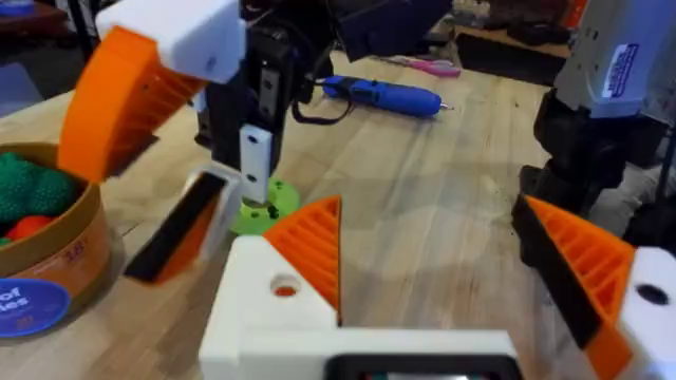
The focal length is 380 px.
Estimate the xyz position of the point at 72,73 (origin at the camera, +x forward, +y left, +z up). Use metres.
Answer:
(2.668, 1.824, 0.837)

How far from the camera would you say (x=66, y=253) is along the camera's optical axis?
270 millimetres

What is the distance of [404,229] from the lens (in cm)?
43.0

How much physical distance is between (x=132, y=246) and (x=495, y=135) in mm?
551

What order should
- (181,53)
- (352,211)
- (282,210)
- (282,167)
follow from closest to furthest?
(181,53), (282,210), (352,211), (282,167)

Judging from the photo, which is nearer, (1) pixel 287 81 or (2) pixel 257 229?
(1) pixel 287 81

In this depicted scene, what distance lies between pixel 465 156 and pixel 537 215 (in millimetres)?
436

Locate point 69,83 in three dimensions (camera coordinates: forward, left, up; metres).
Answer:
(2.531, 1.751, 0.725)

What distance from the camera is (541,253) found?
0.490ft

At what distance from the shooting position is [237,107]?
22.8 centimetres

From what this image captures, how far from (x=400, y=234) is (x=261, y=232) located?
151mm

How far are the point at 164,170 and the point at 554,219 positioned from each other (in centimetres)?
44.3

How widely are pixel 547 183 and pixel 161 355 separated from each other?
15.74 inches

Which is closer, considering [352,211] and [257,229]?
[257,229]

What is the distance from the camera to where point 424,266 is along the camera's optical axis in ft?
1.276

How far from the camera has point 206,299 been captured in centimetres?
33.3

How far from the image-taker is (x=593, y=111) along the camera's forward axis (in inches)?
13.42

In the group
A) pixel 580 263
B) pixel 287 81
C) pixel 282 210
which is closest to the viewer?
pixel 580 263

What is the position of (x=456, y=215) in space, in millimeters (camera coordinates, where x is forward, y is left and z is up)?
(458, -145, -26)

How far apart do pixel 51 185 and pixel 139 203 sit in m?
0.120

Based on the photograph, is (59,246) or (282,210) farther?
(282,210)

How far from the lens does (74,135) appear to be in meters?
0.148

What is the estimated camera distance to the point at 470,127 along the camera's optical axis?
651 millimetres
